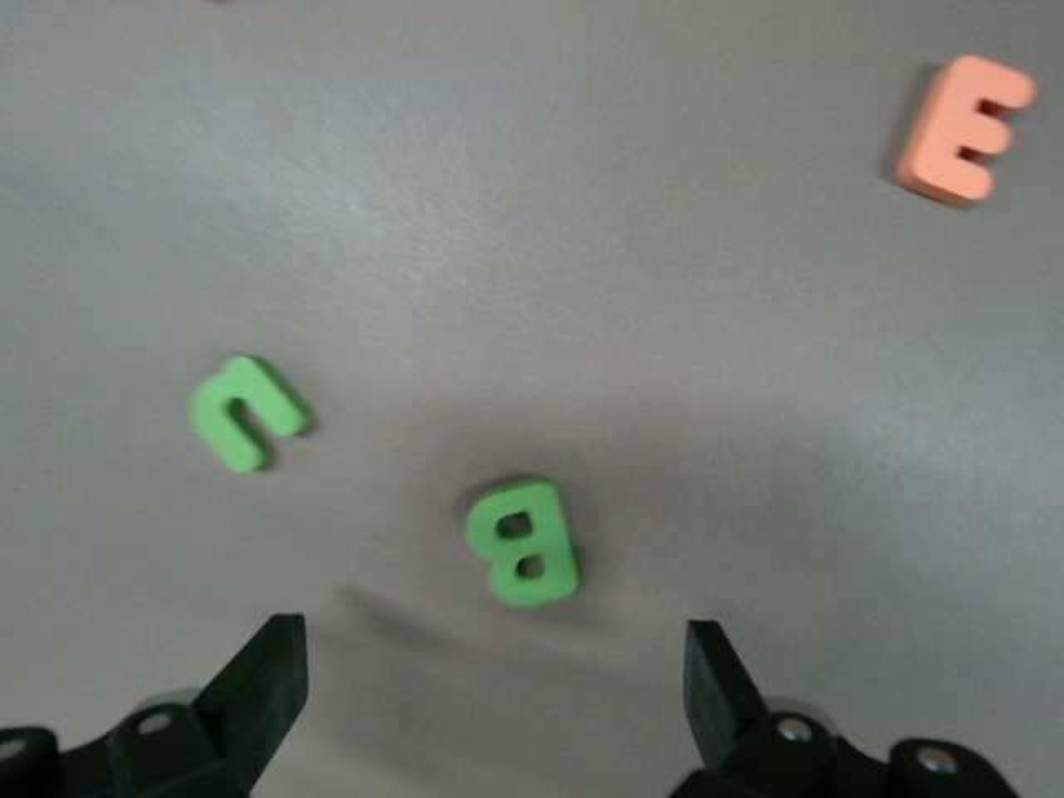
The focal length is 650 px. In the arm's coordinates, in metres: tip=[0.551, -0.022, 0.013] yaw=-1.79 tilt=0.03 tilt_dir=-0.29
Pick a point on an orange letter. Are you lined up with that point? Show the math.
Orange letter: at (958, 132)
Spot straight below the gripper: (501, 619)
Offset right in the picture ≈ 0.122 m
Offset up in the picture ≈ 0.131 m
Picture right, in the arm's axes = (cos(yaw), sin(yaw)) = (cos(-1.79), sin(-1.79)) = (-0.217, -0.976)
Picture up, in the arm's axes = (-sin(yaw), cos(yaw)) = (0.976, -0.217)
Move = offset right × picture right + offset up × picture up = 0.122 × (-0.217, -0.976) + 0.131 × (0.976, -0.217) = (0.101, -0.147) m
Goal = tip + move = (0.551, -0.022) + (0.101, -0.147) = (0.652, -0.169) m
Length of the move = √(0.101² + (-0.147)²) = 0.178 m
Lined up (within 0.02 m)? 0.178 ≥ 0.02, so no
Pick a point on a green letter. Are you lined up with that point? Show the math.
Green letter: at (516, 524)
Spot straight below the gripper: (501, 619)
Offset right in the picture ≈ 0.005 m
Offset up in the picture ≈ 0.028 m
Picture right, in the arm's axes = (cos(yaw), sin(yaw)) = (cos(-1.79), sin(-1.79)) = (-0.217, -0.976)
Picture up, in the arm's axes = (-sin(yaw), cos(yaw)) = (0.976, -0.217)
Move = offset right × picture right + offset up × picture up = 0.005 × (-0.217, -0.976) + 0.028 × (0.976, -0.217) = (0.026, -0.011) m
Goal = tip + move = (0.551, -0.022) + (0.026, -0.011) = (0.577, -0.033) m
Length of the move = √(0.026² + (-0.011)²) = 0.028 m
Lined up (within 0.02 m)? 0.028 ≥ 0.02, so no
